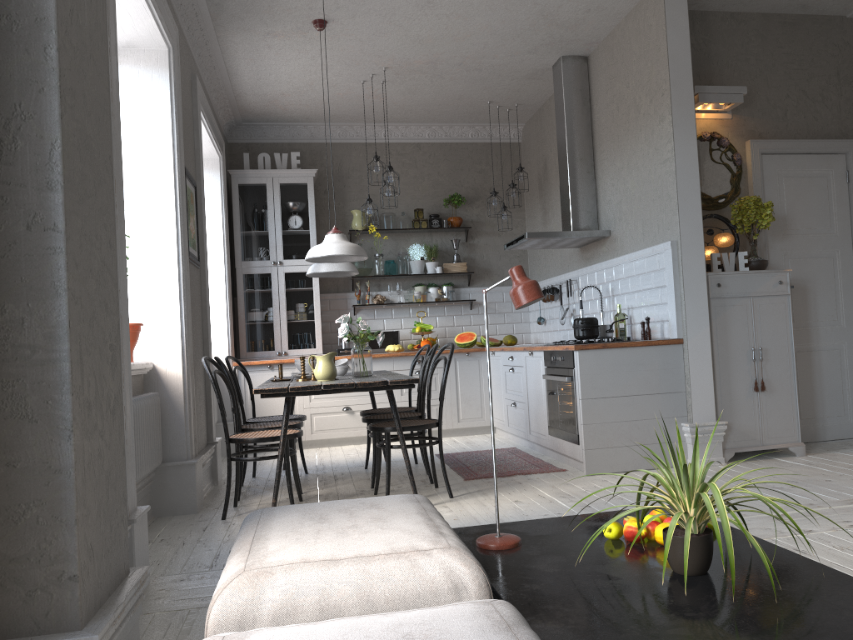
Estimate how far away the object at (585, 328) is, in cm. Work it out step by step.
Edge pixels: (573, 328), (598, 328)
True span ≈ 17.7 cm
Apparent span = 598 - 573 = 25 px
Focal length ≈ 740 px
Depth = focal length · true span / apparent span = 740 · 17.7 / 25 = 523.9 cm
